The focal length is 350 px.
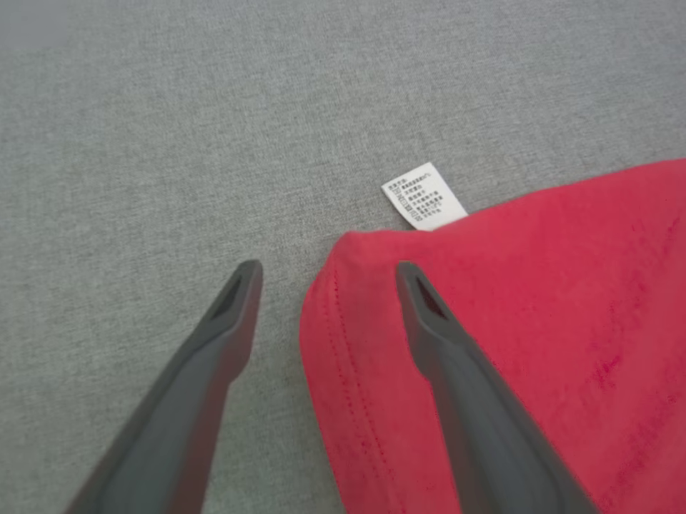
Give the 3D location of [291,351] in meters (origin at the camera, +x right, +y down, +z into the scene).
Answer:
(-0.020, 0.036, 0.133)

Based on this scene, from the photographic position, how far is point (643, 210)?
0.149 meters

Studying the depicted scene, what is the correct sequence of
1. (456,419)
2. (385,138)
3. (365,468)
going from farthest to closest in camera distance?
(385,138) > (365,468) > (456,419)

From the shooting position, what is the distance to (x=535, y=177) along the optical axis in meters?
0.153

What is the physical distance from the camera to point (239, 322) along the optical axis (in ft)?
0.268

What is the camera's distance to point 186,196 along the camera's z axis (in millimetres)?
144

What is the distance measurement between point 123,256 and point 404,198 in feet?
0.384

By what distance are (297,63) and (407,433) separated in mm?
165

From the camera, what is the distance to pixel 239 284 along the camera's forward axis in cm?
9.2

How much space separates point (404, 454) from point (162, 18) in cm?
22.6

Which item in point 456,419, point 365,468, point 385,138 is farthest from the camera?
point 385,138

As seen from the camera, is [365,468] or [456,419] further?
[365,468]

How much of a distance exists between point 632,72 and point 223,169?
0.689 feet

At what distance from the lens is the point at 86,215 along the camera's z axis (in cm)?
14.1

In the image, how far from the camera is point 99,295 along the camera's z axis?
0.440 feet

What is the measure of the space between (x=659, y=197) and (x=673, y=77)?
0.078 meters

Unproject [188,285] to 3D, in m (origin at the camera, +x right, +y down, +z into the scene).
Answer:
(-0.061, 0.011, 0.136)

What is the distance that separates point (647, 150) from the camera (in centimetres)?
16.0

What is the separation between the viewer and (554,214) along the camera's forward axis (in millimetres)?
146

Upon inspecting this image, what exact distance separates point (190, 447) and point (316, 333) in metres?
0.072

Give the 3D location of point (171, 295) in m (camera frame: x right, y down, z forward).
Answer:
(-0.067, 0.015, 0.135)

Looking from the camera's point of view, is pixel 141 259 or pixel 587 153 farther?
pixel 587 153
